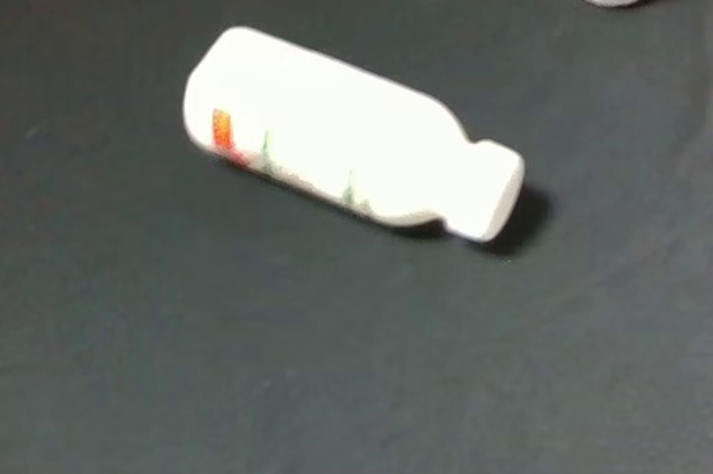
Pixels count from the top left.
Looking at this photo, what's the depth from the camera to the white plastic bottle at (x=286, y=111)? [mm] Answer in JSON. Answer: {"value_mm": 436}
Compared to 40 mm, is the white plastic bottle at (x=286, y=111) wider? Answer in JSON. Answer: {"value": true}
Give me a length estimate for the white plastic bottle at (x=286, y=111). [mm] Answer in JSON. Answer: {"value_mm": 155}
